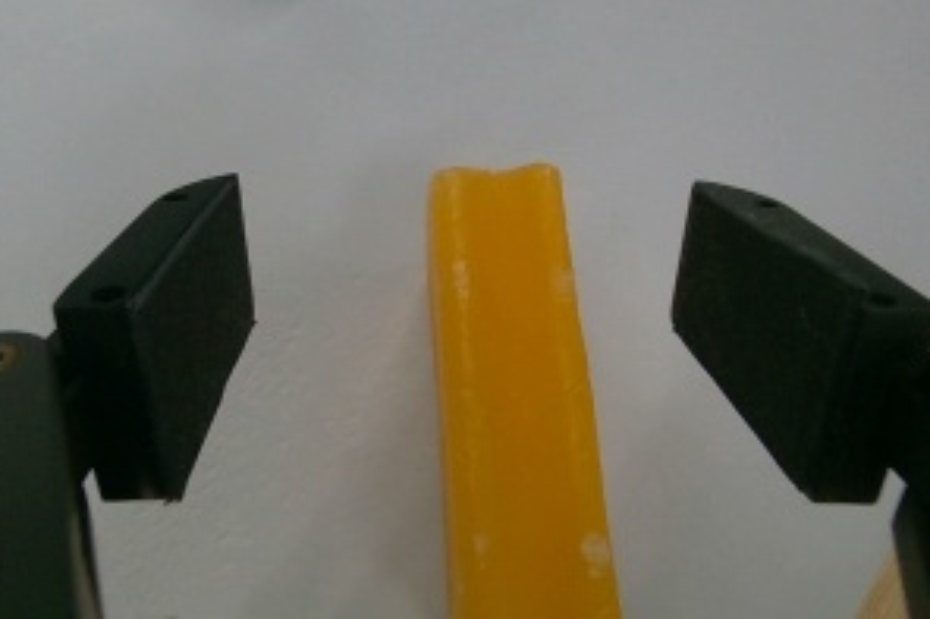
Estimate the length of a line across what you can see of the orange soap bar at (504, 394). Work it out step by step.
True size: about 3.0 cm
Edge pixels: (442, 399), (590, 389)
Apparent size = sqrt((590 - 442)^2 + (399 - 389)^2) = 148 px
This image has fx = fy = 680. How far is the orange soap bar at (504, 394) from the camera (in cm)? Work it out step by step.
Distance = focal length * true size / apparent size = 680 * 3.0 / 148 = 13.8 cm
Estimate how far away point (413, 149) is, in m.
0.226
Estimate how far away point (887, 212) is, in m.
0.221
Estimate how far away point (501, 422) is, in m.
0.134
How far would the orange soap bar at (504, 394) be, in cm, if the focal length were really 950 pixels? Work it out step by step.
Distance = focal length * true size / apparent size = 950 * 3.0 / 148 = 19.3 cm
